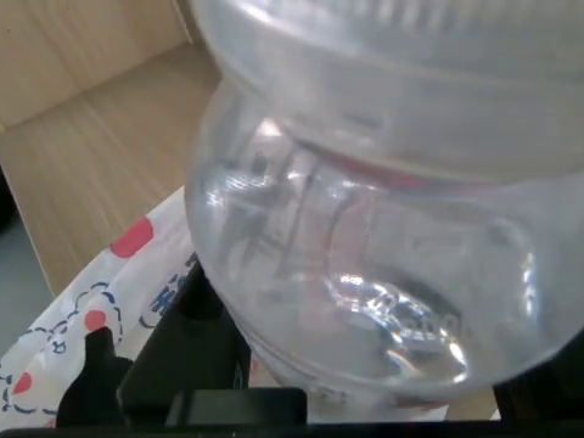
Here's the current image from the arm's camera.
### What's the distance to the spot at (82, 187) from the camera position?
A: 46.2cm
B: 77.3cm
A

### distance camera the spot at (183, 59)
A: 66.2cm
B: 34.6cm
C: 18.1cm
A

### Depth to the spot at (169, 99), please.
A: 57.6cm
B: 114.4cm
A

